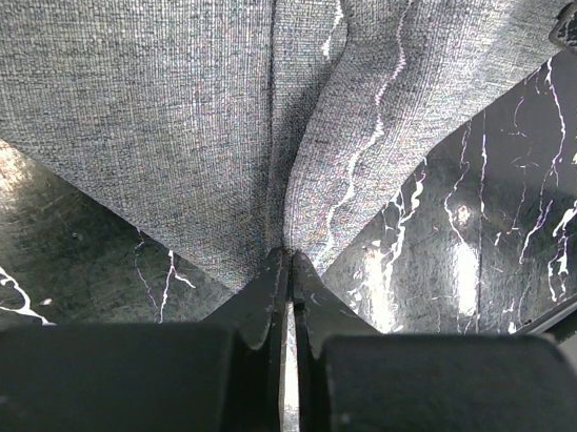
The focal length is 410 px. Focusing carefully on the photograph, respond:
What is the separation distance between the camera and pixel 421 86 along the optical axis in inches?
5.20

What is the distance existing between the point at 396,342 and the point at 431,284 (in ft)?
0.642

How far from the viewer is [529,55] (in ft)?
0.514

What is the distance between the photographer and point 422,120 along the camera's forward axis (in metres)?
0.138

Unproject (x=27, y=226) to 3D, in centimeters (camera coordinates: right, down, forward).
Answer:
(-8.1, 0.3, 12.9)

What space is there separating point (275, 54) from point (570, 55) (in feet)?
0.541

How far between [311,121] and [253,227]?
4.4cm

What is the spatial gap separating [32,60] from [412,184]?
0.152m

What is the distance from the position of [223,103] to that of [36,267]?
0.266 feet

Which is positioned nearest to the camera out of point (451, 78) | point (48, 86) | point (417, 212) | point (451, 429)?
point (451, 429)

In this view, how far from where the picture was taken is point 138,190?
0.128 metres

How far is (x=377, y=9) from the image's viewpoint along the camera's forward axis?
0.131m

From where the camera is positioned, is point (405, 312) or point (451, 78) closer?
point (451, 78)

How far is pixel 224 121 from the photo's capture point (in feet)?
0.441

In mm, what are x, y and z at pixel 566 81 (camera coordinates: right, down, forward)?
(145, -70, 207)

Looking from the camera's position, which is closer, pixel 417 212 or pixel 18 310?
pixel 18 310

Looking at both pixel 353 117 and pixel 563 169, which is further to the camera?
pixel 563 169

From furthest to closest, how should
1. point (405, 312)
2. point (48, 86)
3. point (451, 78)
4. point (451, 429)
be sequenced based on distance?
1. point (405, 312)
2. point (451, 78)
3. point (48, 86)
4. point (451, 429)

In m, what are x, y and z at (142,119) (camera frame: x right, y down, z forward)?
(-0.043, -0.029, 0.122)

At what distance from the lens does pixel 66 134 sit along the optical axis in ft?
0.371

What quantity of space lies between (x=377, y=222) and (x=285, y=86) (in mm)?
82

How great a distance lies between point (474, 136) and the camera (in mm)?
194

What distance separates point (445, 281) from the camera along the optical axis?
0.228 meters
